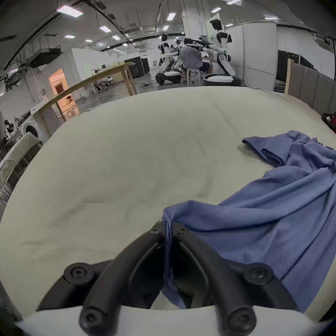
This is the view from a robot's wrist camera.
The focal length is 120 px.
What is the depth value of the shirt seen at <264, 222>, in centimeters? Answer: It's roughly 11.1 centimeters from the lens.
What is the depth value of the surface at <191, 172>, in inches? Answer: Approximately 8.5 inches.
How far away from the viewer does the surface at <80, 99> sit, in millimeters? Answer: 4781 millimeters from the camera.
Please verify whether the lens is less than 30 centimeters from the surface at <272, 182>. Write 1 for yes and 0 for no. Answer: 1
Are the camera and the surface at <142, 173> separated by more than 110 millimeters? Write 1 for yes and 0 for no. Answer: 1
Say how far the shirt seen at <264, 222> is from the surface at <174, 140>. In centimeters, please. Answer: Looks like 24.7 centimeters.
